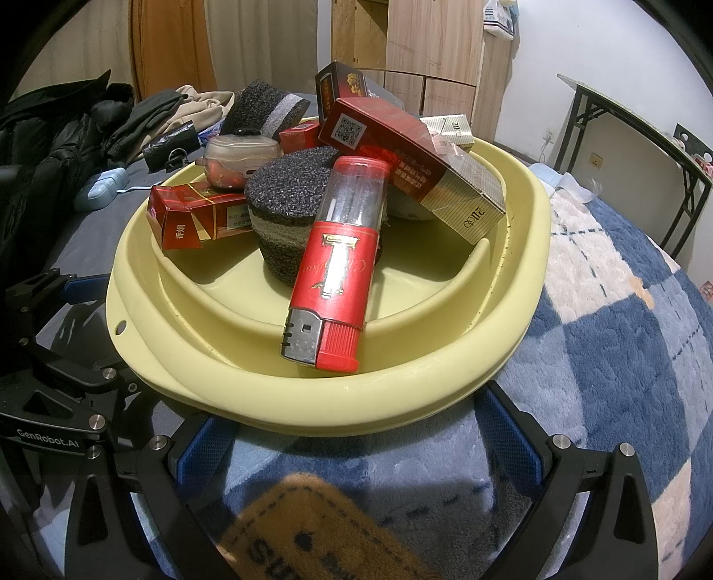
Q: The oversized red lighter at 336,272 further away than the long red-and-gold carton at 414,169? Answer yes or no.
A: No.
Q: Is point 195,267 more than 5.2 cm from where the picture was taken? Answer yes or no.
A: Yes.
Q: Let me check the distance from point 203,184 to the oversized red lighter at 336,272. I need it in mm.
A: Straight-line distance, point 203,184 to the oversized red lighter at 336,272: 113 mm.
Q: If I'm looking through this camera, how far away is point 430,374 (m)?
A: The distance between the lens and point 430,374 is 0.065 m.
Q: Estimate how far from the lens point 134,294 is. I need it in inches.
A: In this image, the depth of point 134,294 is roughly 3.2 in.
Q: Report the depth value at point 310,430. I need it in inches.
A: The range from the camera to point 310,430 is 2.6 in.
